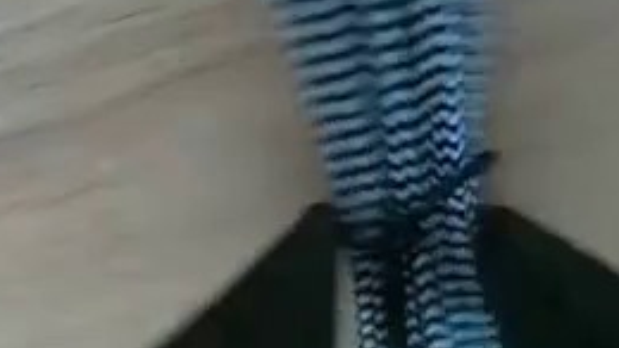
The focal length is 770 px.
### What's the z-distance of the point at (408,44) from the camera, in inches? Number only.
3.3

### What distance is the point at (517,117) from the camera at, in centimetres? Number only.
9.4

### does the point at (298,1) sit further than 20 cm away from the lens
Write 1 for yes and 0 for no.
0

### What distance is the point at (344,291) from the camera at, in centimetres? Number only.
9.7

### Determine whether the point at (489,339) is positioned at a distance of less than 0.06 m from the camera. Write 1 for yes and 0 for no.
0

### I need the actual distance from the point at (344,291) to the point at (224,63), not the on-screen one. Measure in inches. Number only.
1.2

